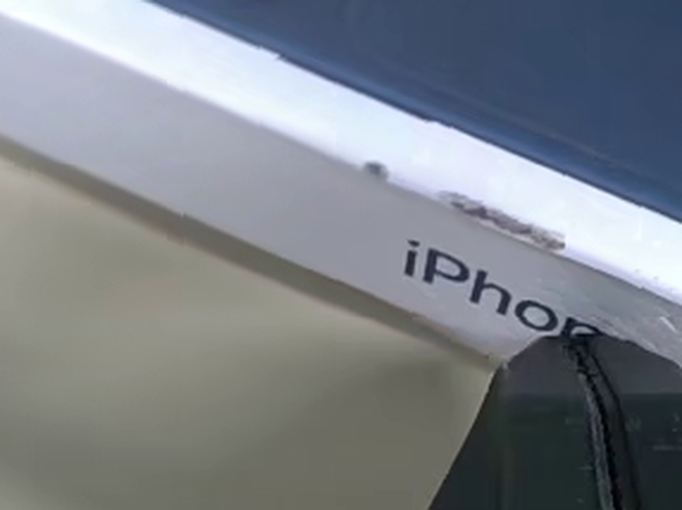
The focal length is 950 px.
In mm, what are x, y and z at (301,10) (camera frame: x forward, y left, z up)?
(97, 4, 25)

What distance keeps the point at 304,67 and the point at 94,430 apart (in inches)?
2.07

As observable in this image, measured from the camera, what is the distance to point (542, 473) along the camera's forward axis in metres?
0.066

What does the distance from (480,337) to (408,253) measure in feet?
0.053

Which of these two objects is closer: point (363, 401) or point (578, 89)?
point (578, 89)

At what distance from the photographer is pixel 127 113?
100 millimetres

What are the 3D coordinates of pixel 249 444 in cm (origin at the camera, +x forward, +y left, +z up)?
(11.7, 1.1, -2.3)

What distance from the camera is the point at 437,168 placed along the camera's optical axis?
0.087m

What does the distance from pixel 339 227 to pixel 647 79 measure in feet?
0.116

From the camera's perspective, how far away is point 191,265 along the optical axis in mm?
130

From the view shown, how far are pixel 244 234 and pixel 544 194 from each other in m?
0.037

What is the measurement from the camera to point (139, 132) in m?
0.102

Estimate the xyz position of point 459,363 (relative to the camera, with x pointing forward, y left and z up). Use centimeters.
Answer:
(12.2, -1.6, -1.4)

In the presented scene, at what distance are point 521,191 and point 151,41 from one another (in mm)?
38

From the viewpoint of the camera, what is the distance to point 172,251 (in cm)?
13.2

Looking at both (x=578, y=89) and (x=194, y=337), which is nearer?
(x=578, y=89)

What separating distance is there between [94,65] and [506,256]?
1.73 inches

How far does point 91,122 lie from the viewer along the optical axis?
0.344 ft

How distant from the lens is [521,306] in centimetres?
9.3

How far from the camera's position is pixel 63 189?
13.6cm

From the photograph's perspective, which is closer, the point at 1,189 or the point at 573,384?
the point at 573,384
